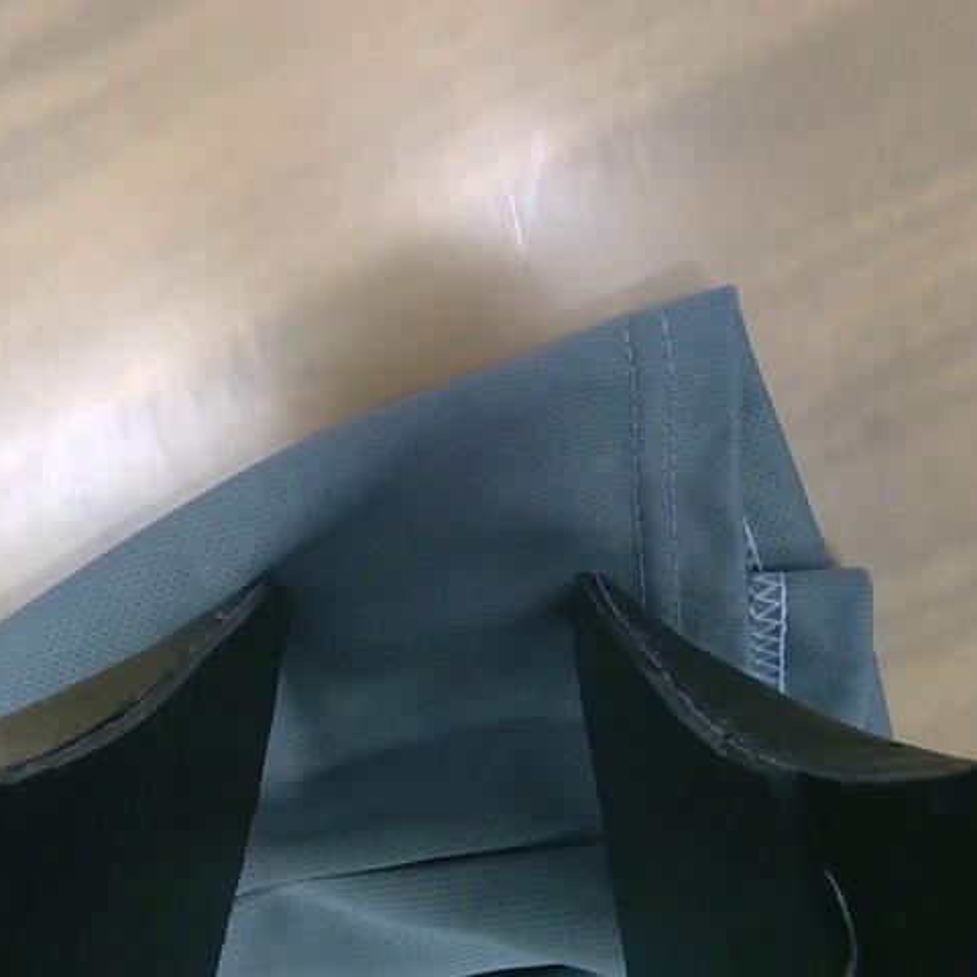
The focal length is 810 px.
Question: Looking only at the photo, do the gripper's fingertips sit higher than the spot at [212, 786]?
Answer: yes

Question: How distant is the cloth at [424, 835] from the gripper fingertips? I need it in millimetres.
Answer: 45 mm

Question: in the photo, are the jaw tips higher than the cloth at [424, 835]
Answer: yes

